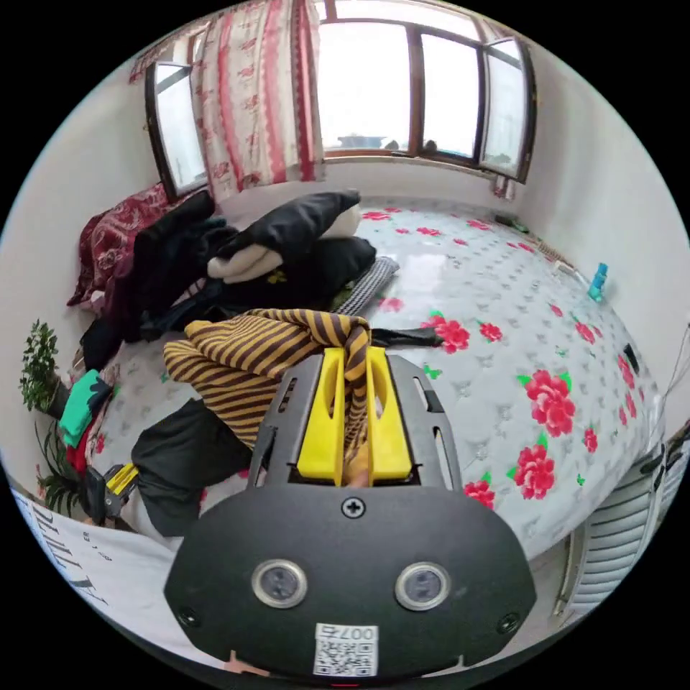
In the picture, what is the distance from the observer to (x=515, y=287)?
0.607m

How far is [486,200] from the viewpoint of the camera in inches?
42.41

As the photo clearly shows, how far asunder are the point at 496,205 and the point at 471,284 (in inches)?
50.96

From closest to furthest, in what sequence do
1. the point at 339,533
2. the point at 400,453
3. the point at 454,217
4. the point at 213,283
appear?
the point at 339,533 → the point at 400,453 → the point at 213,283 → the point at 454,217

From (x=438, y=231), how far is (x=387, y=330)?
33.05 inches

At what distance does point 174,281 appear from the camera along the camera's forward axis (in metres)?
0.391

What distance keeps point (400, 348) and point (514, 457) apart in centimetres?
35.5

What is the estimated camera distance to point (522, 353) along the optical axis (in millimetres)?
430

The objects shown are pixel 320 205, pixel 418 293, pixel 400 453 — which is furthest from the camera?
pixel 418 293

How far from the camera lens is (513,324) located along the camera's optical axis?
496 millimetres

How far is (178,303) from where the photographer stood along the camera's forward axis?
0.454m

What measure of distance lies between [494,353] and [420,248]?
0.566 m

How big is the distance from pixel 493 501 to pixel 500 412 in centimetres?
18.6

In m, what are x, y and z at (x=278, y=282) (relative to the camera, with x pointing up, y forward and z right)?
(0.158, 0.432, -0.156)

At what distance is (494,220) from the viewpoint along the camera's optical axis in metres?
1.145

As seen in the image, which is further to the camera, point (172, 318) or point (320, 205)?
point (172, 318)

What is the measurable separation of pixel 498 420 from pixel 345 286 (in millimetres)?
457

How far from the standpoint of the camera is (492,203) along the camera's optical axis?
1086 millimetres

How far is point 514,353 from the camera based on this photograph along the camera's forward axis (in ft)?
1.428

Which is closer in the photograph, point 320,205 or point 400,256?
point 320,205

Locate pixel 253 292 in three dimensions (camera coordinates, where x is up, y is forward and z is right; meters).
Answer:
(0.146, 0.453, -0.230)

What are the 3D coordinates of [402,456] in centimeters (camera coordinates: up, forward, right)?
(-3.6, 6.1, 1.9)
